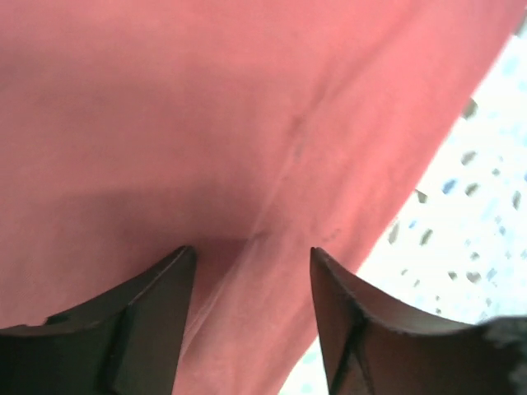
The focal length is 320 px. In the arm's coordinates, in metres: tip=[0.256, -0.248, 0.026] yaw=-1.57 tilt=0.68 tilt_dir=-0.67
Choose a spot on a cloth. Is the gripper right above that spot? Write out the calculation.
Cloth: pixel (235, 129)
Spot straight below the gripper: (236, 237)
Gap right in the picture ≈ 0.000 m
Gap up in the picture ≈ 0.054 m
Picture right, in the arm's axes = (cos(yaw), sin(yaw)) = (cos(-1.57), sin(-1.57)) = (0.001, -1.000)
Picture up, in the arm's axes = (-sin(yaw), cos(yaw)) = (1.000, 0.001)
Move = gap right × picture right + gap up × picture up = 0.000 × (0.001, -1.000) + 0.054 × (1.000, 0.001) = (0.054, 0.000) m
New position = tip + move = (0.256, -0.248) + (0.054, 0.000) = (0.310, -0.248) m
Length of the move = √(0.054² + 0.000²) = 0.054 m
Lined up (within 0.02 m)? 0.054 ≥ 0.02, so no
